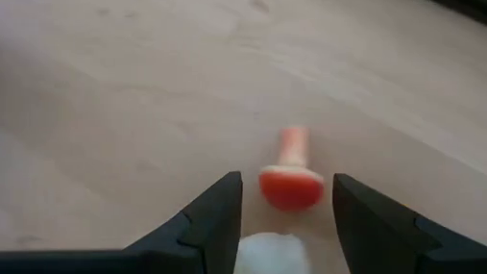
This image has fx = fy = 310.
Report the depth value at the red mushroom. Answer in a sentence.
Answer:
In this image, the depth of the red mushroom is roughly 126 mm.
